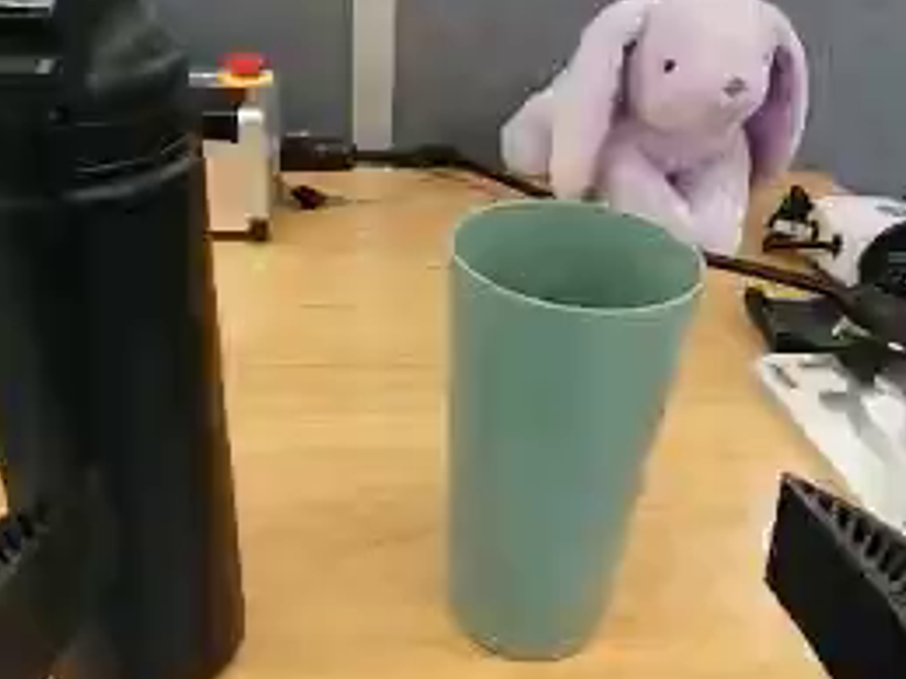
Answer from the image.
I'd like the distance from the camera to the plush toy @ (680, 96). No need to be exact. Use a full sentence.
Along the camera's viewing axis, the plush toy @ (680, 96) is 62 centimetres out.
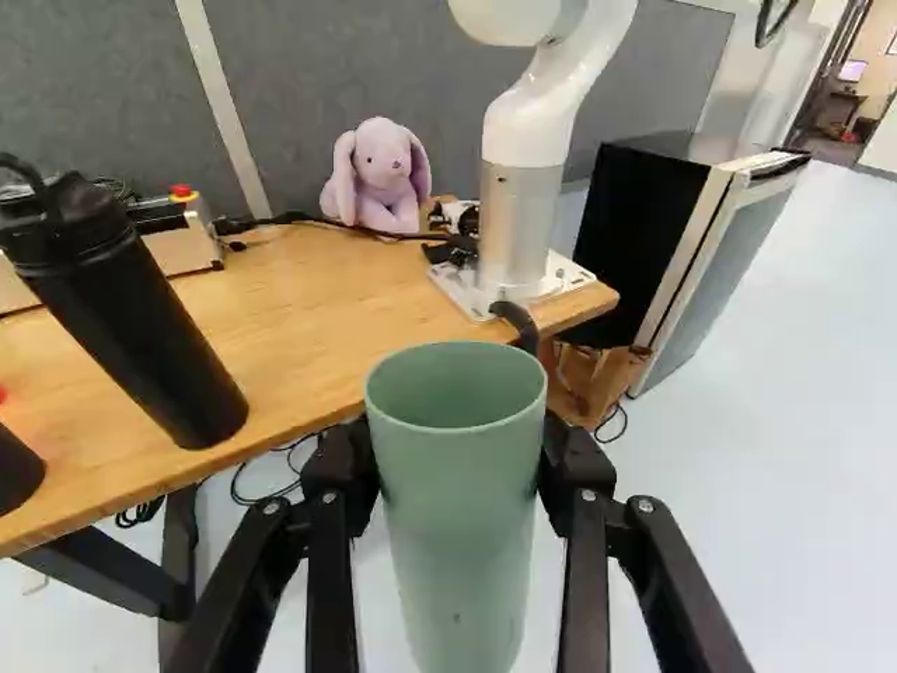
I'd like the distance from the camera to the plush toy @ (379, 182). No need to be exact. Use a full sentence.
Along the camera's viewing axis, the plush toy @ (379, 182) is 65 centimetres out.
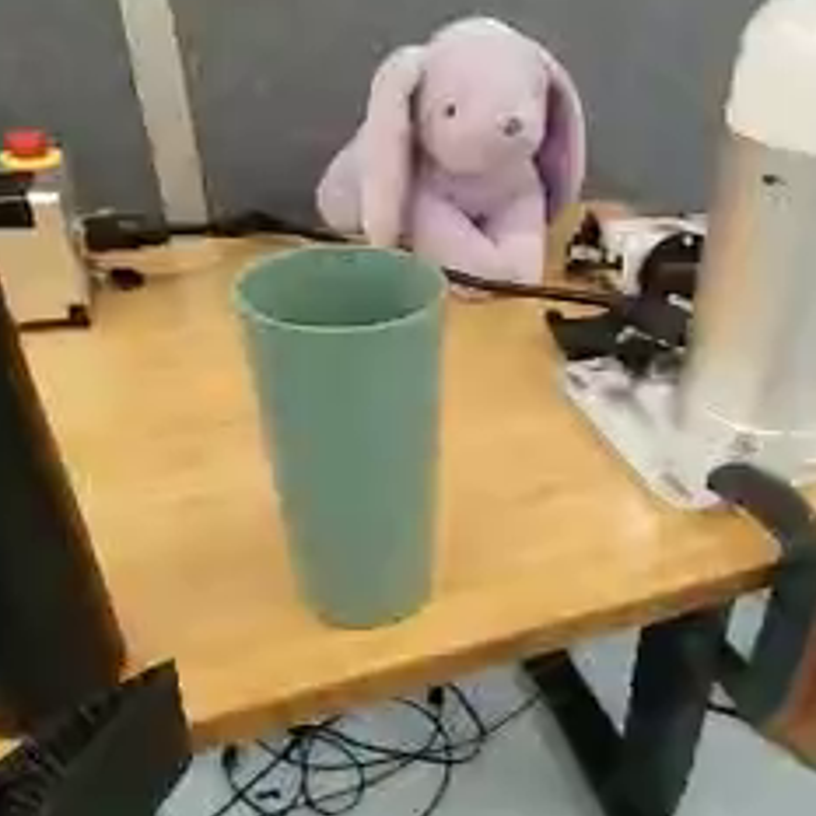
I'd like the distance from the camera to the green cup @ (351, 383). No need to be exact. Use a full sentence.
Along the camera's viewing axis, the green cup @ (351, 383) is 33 centimetres out.
